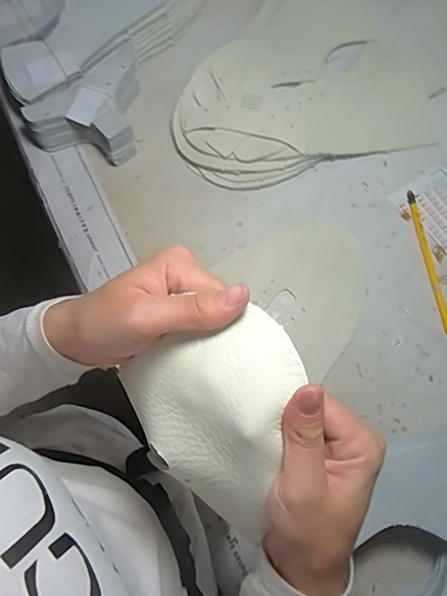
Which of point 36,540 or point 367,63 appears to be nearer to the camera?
point 36,540

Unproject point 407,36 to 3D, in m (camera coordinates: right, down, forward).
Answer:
(0.231, -0.326, 0.606)

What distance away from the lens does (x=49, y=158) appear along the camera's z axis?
573mm

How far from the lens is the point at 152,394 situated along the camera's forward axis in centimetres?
25.1

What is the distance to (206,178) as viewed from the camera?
559mm

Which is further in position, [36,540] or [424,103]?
[424,103]

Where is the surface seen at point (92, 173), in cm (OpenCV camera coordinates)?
(-15.5, -14.6, 57.1)

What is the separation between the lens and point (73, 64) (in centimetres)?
54.8

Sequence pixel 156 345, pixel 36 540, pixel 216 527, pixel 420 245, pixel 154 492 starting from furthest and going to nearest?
1. pixel 420 245
2. pixel 216 527
3. pixel 154 492
4. pixel 156 345
5. pixel 36 540

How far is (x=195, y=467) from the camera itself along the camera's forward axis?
0.794 ft

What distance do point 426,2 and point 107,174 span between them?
1.500 ft

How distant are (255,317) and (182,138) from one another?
38.6 cm

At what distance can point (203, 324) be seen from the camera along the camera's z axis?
0.746 feet

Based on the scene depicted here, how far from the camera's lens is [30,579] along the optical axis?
0.635ft

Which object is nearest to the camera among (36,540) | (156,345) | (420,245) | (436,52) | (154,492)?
(36,540)

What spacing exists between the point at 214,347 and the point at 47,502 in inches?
4.38

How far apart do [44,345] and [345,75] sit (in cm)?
49.6

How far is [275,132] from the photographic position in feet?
1.777

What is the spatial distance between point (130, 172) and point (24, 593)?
1.535ft

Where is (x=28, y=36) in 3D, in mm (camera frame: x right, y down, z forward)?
(-218, -291, 553)

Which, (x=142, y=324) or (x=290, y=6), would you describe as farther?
(x=290, y=6)

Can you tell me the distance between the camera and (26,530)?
20.6 centimetres

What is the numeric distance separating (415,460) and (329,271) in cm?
22.1
